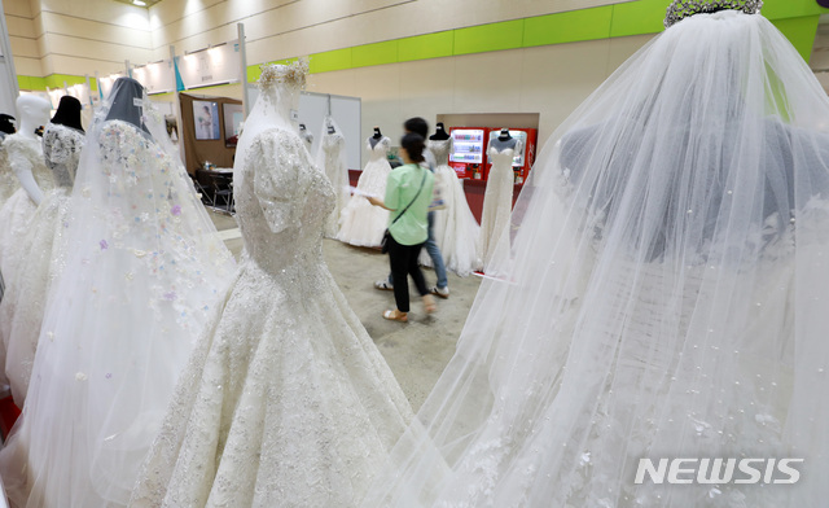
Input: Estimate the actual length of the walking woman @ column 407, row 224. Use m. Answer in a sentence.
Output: Along its longest axis, the walking woman @ column 407, row 224 measures 1.54 metres.
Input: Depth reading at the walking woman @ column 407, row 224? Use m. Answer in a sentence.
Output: The distance between the lens and the walking woman @ column 407, row 224 is 3.75 metres.
